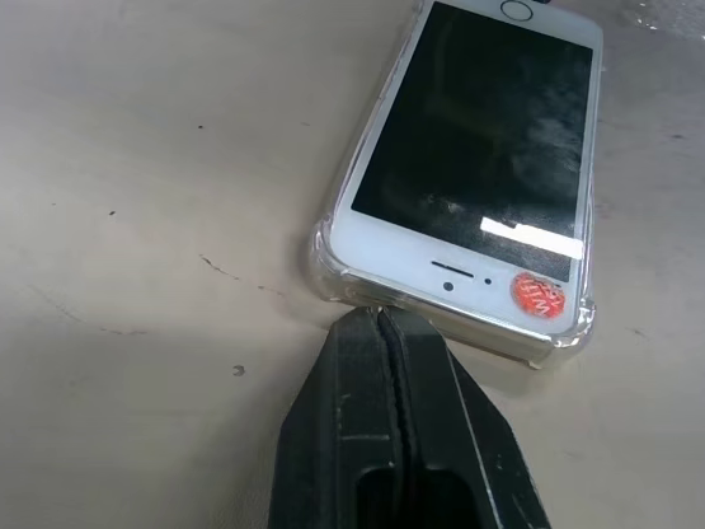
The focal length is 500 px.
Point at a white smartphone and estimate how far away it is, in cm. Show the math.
Position in the image: (484, 165)
Opposite edges: (363, 126), (592, 203)
Size in pixels = √((592 − 363)² + (203 − 126)²) = 242 px
Actual size ≈ 5.8 cm
Distance = focal length × actual size / size in pixels = 500 × 5.8 / 242 = 12.0 cm
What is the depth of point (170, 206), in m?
0.115
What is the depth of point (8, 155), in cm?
11.6
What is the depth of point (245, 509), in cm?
8.5
